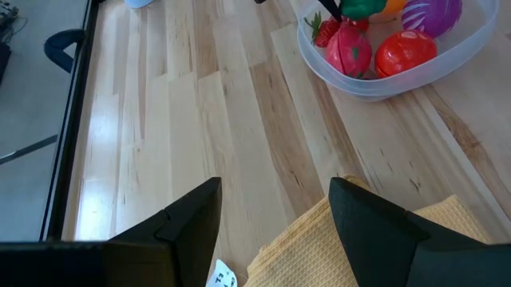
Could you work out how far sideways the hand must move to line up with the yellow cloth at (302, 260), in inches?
right by 1.1 inches
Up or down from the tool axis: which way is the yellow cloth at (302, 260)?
down
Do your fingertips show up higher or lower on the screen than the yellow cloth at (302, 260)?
higher
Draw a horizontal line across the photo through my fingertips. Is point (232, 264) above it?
no
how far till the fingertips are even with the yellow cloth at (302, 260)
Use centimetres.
7.2 centimetres
